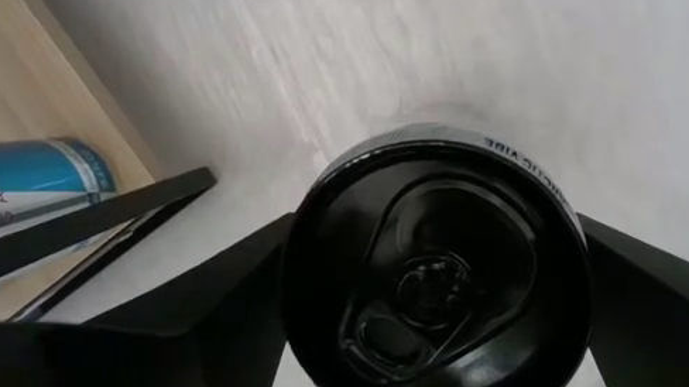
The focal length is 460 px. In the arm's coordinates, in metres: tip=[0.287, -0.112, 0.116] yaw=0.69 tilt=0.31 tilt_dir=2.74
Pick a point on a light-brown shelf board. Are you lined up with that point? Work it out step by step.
Light-brown shelf board: at (16, 85)
Going straight down, the gripper lands at: (427, 231)
Offset right in the image ≈ -0.191 m
Offset up in the image ≈ 0.044 m
Image right, in the arm's axes = (cos(yaw), sin(yaw)) = (cos(0.69), sin(0.69)) = (0.771, 0.637)
Image up, in the arm's axes = (-sin(yaw), cos(yaw)) = (-0.637, 0.771)
Move = offset right × image right + offset up × image up = -0.191 × (0.771, 0.637) + 0.044 × (-0.637, 0.771) = (-0.175, -0.088) m
Target = tip + move = (0.287, -0.112) + (-0.175, -0.088) = (0.112, -0.200) m
Distance to move = √((-0.175)² + (-0.088)²) = 0.196 m
Lined up (within 0.02 m)? 0.196 ≥ 0.02, so no
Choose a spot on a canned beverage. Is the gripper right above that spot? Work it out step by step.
Canned beverage: at (6, 187)
Going straight down, the gripper lands at: (427, 231)
Offset right in the image ≈ -0.148 m
Offset up in the image ≈ 0.004 m
Image right, in the arm's axes = (cos(yaw), sin(yaw)) = (cos(0.69), sin(0.69)) = (0.771, 0.637)
Image up, in the arm's axes = (-sin(yaw), cos(yaw)) = (-0.637, 0.771)
Move = offset right × image right + offset up × image up = -0.148 × (0.771, 0.637) + 0.004 × (-0.637, 0.771) = (-0.117, -0.091) m
Target = tip + move = (0.287, -0.112) + (-0.117, -0.091) = (0.170, -0.203) m
Distance to move = √((-0.117)² + (-0.091)²) = 0.148 m
Lined up (within 0.02 m)? 0.148 ≥ 0.02, so no
